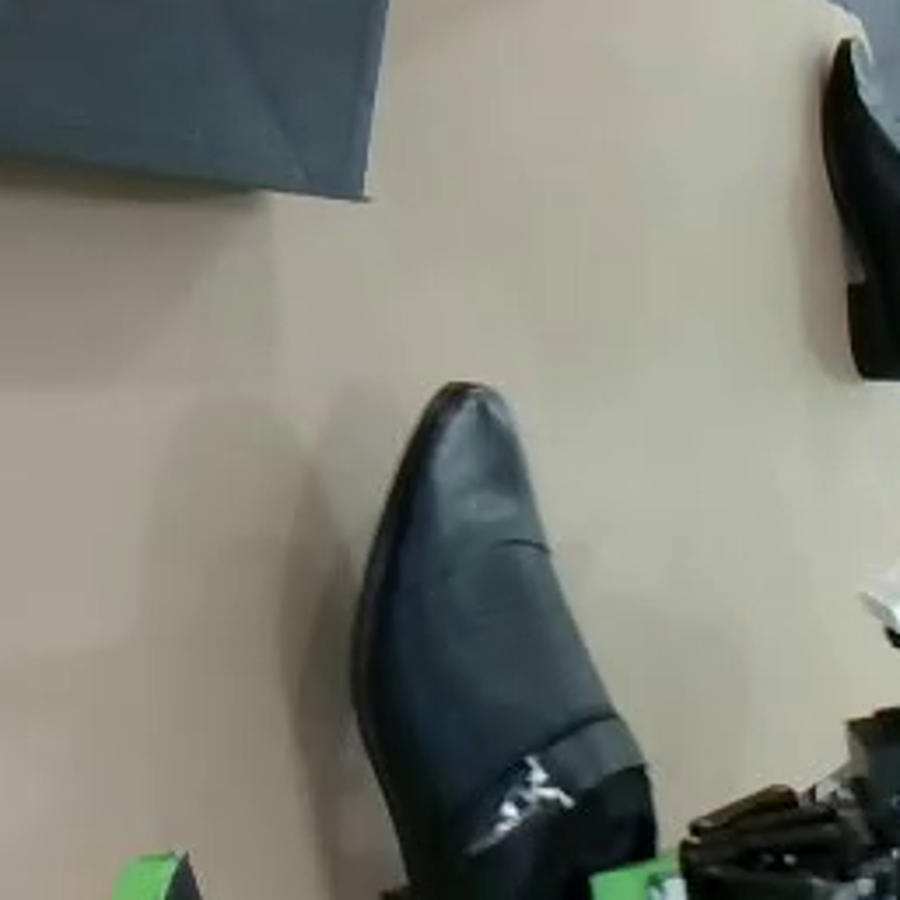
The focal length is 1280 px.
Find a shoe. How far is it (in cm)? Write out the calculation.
Pixel: (506, 758)
Opposite edges: (367, 739), (610, 707)
Apparent size = √((610 - 367)² + (739 - 707)²) = 245 px
Actual size ≈ 9.6 cm
Depth = focal length · actual size / apparent size = 1280 · 9.6 / 245 = 50.2 cm
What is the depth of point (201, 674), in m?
0.47
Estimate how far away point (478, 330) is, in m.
0.61
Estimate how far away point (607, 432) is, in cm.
69.3
